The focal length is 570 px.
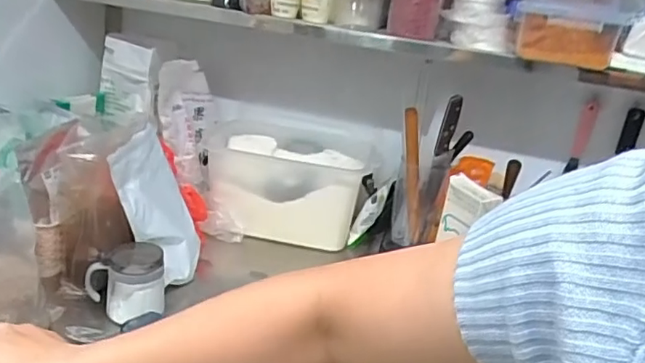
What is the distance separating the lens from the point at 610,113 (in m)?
1.177

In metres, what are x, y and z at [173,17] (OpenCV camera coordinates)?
(-0.290, -0.318, 1.123)

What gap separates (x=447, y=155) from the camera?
3.772 ft

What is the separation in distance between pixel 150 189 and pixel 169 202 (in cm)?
5.8

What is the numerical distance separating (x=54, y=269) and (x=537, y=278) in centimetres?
92.7

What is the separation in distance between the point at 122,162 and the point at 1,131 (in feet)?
0.776

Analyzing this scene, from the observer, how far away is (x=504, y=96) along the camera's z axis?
112.0 cm

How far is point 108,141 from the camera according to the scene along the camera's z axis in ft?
3.071

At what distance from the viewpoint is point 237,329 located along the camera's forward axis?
15.56 inches

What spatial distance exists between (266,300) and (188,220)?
701 millimetres

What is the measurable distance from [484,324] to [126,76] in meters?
1.155

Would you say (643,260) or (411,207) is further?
(411,207)

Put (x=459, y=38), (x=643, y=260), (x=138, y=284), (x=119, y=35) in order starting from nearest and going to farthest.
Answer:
(x=643, y=260) < (x=138, y=284) < (x=459, y=38) < (x=119, y=35)

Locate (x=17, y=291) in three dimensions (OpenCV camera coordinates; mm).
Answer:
(-393, 142, 727)

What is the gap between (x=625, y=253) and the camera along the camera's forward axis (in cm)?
21.2

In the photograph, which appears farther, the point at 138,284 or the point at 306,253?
the point at 306,253

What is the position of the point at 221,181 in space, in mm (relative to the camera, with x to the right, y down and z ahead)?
(-212, 0, 1203)

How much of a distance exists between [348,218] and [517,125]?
39.1 cm

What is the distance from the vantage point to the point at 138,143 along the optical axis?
0.962 meters

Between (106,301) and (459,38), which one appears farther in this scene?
(459,38)

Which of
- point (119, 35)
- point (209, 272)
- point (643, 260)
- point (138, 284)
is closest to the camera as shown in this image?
point (643, 260)

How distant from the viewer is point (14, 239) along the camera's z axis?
0.753 meters

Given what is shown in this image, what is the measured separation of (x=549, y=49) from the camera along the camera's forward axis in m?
0.919
